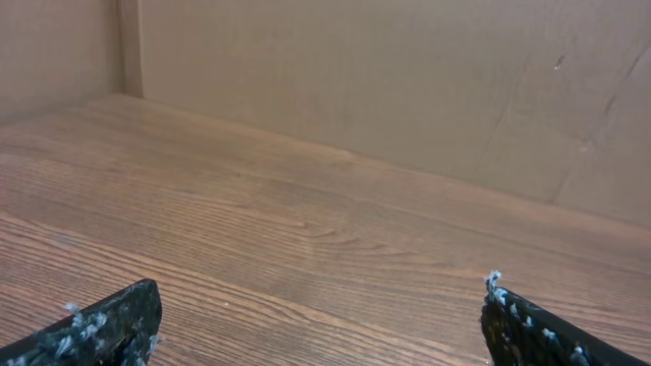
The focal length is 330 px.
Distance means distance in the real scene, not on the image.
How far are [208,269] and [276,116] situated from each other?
382mm

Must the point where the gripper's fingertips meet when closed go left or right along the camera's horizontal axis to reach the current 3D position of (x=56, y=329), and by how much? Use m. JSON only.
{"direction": "left", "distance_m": 0.051}

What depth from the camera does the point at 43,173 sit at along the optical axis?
0.401 meters

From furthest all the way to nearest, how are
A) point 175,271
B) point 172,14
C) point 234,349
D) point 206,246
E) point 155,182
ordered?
point 172,14, point 155,182, point 206,246, point 175,271, point 234,349

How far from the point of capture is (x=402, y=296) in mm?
335

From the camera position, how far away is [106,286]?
0.928 ft

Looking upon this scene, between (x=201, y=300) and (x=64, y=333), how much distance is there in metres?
0.244

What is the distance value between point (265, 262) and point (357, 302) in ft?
0.330

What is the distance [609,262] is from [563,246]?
60mm

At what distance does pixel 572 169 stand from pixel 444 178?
21.4 centimetres

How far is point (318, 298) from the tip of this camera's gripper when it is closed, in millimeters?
231

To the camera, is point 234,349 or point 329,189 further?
point 329,189

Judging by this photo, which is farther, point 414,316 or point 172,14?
point 172,14

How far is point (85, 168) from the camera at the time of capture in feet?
1.406

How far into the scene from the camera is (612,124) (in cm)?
52.4

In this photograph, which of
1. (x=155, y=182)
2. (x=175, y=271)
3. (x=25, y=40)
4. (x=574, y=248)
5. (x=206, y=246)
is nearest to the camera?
(x=175, y=271)

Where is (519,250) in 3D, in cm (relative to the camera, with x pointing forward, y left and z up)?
(44.3, -26.0, -9.0)

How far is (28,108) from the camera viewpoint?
1.739 feet

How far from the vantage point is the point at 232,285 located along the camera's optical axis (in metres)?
0.308

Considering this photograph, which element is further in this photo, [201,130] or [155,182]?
[201,130]

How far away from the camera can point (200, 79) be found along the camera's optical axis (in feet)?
2.088

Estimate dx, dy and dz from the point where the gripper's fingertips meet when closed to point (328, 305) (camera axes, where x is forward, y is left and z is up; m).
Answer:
(0.213, -0.002, -0.080)

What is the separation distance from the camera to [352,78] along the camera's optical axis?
22.67 inches

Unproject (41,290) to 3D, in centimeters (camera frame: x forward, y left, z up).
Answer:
(26.8, 23.4, -8.7)

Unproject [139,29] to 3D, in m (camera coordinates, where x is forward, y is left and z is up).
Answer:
(0.620, 0.354, 0.291)

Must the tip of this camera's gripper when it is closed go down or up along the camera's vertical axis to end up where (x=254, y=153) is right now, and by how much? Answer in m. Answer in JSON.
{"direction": "up", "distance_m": 0.085}

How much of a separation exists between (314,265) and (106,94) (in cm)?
59.8
